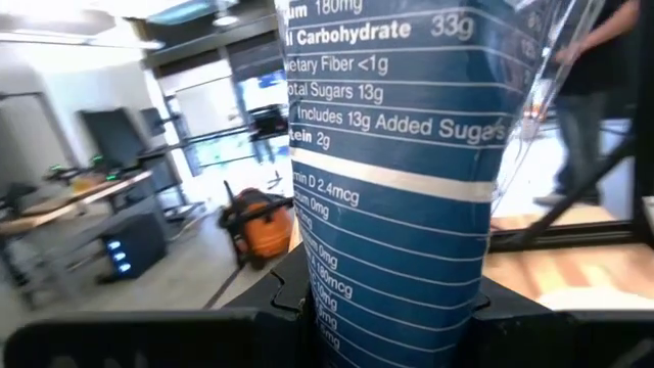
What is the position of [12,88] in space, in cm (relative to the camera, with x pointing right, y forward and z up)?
(-335.4, 346.2, 104.4)

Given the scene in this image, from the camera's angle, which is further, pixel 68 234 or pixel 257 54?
pixel 257 54

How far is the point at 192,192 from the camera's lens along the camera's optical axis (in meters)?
5.530

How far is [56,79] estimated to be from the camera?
12.691ft

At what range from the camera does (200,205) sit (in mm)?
5295

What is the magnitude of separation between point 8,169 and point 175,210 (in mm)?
2103

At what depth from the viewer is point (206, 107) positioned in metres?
5.399

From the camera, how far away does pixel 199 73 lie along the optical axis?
5.215 m

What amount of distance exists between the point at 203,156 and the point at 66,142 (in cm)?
197.0

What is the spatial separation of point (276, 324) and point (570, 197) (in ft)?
2.959

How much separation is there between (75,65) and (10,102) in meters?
0.940

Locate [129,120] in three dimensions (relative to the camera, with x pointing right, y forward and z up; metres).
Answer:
(-2.642, 4.313, 0.882)

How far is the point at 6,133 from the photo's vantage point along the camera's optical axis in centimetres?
330.7

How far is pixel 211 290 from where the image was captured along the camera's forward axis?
2.847m

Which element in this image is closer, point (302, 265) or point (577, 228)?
point (302, 265)

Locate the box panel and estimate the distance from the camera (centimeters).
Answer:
(398, 194), 5.7 centimeters

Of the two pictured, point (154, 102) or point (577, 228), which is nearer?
point (577, 228)

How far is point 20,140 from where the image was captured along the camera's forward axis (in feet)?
11.190
